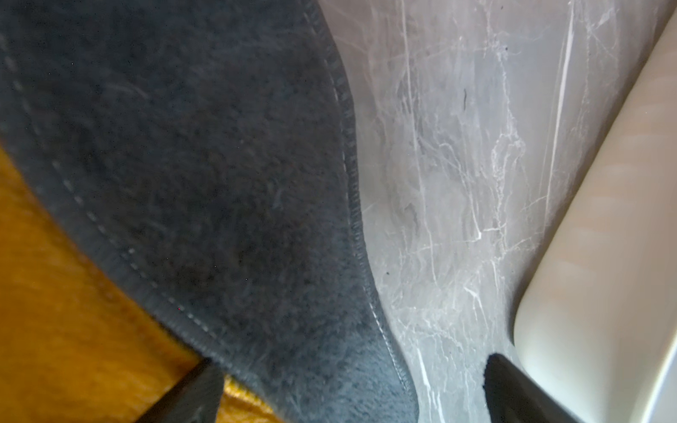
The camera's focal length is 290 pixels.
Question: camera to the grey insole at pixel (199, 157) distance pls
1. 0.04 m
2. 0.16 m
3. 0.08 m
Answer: 3.

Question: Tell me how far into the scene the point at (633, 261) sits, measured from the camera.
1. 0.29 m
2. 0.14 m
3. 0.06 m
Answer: 2.

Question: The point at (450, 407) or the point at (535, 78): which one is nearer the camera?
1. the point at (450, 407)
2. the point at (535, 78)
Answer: 2.

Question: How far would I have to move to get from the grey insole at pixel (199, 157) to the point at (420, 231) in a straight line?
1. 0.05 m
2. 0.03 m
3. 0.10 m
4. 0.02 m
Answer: 3.

